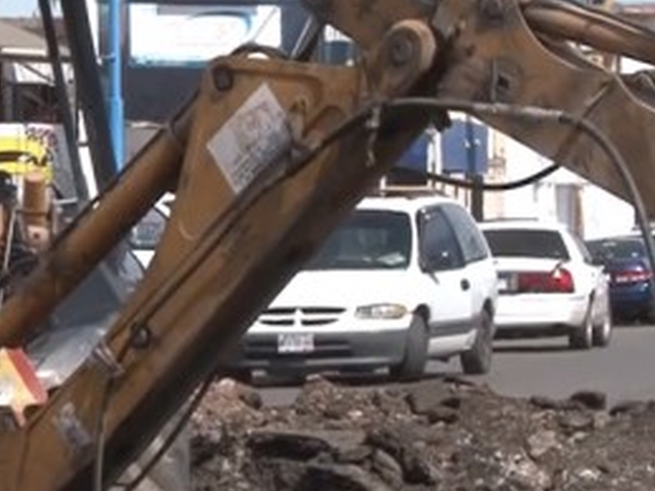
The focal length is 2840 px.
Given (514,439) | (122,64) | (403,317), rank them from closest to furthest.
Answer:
(514,439) < (403,317) < (122,64)

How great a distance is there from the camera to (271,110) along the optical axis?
790cm

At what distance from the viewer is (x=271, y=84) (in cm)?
791

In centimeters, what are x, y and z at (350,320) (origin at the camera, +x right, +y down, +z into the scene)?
(20, 66, 2526)

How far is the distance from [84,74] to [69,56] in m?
0.20

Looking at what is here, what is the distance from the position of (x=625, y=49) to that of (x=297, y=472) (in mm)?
7151

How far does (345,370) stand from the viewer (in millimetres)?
26149

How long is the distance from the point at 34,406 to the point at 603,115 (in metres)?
2.11

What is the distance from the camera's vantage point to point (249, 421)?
16.6 metres

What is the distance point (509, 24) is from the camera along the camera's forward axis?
7.53 metres

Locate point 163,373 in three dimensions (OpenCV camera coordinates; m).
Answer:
(-0.48, 0.37, 8.20)

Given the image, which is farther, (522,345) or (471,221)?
(522,345)

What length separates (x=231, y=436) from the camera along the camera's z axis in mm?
15067

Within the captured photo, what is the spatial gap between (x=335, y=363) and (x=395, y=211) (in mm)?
1985

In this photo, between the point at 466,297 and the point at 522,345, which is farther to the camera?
the point at 522,345

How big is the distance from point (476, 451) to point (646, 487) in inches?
37.0

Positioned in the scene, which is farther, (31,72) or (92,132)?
(31,72)

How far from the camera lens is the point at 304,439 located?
1478 centimetres

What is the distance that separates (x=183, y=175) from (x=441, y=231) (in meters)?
19.3

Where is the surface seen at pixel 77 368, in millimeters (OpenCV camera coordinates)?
(-752, 369, 8506)

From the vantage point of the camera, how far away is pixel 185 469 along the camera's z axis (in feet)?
32.6

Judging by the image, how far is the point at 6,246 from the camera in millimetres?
9656

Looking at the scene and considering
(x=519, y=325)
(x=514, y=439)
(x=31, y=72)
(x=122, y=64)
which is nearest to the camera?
(x=31, y=72)
